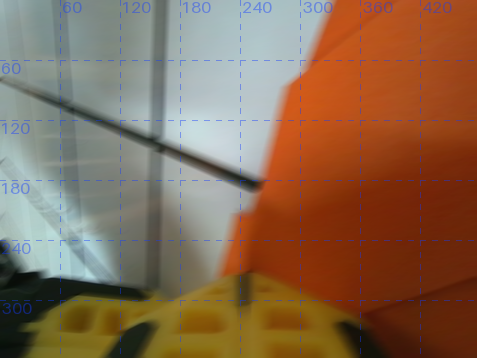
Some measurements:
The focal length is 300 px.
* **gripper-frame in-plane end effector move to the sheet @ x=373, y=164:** right 1.0 in / up 1.9 in
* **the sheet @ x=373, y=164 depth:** 2.3 in
